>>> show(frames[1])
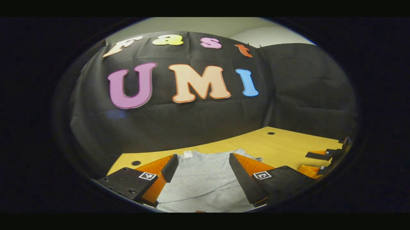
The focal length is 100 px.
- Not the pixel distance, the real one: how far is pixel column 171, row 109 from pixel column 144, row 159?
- approximately 15.3 in
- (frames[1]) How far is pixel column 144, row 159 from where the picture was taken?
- approximately 19.2 in
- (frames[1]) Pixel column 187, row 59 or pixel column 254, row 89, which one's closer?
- pixel column 187, row 59
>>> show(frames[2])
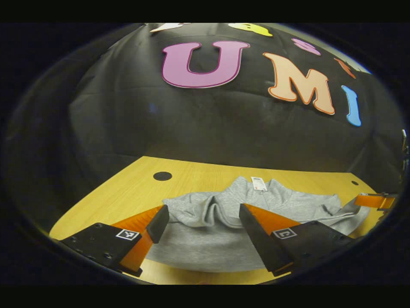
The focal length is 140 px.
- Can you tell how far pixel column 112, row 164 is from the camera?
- approximately 21.1 in
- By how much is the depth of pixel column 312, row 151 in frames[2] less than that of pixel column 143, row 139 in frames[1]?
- 4.3 in
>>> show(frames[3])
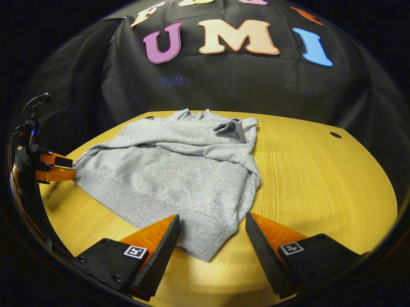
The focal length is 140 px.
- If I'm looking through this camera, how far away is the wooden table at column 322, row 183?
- approximately 7.6 in
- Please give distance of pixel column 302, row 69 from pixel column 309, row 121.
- approximately 12.0 in
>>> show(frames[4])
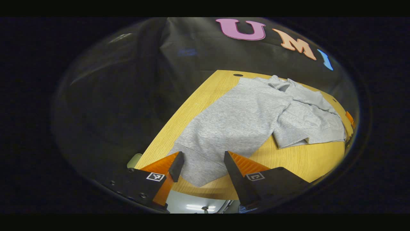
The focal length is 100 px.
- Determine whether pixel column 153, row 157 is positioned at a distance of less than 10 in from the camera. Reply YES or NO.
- YES
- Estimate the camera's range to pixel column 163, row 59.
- approximately 23.5 in
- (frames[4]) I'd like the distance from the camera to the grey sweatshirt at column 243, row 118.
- approximately 8.5 in
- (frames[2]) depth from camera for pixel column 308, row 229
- approximately 2.4 in
